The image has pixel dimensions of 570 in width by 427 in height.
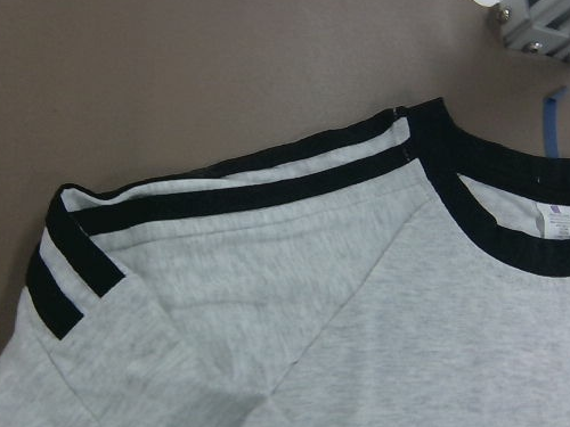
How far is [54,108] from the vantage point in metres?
0.234

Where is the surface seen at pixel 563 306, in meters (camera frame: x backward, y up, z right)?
(-0.294, -0.050, 0.149)

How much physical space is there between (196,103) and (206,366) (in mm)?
124

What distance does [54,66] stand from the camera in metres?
0.239

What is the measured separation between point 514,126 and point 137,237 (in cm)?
22.9

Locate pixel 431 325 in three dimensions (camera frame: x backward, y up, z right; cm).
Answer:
(-26.6, -5.5, 7.2)

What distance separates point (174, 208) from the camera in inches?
9.32

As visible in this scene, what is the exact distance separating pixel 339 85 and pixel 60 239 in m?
0.164

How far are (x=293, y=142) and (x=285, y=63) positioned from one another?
0.046 m

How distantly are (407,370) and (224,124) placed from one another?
0.147 meters

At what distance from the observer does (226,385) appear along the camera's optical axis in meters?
0.221

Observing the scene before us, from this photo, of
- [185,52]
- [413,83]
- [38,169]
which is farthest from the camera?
[413,83]

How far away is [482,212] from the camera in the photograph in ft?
0.963

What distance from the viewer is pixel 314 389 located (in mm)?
238

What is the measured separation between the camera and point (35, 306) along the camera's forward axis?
0.203 m

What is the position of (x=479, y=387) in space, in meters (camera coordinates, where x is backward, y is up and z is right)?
(-0.265, -0.084, 0.094)

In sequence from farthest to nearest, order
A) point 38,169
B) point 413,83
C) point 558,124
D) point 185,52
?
point 558,124 > point 413,83 > point 185,52 > point 38,169

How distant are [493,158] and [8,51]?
25.8 cm

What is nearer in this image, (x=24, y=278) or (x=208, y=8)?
(x=24, y=278)

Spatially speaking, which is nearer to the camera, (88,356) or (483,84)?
(88,356)

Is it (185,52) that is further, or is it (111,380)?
(185,52)

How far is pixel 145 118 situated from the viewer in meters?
0.247

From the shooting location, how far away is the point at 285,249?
25.2cm
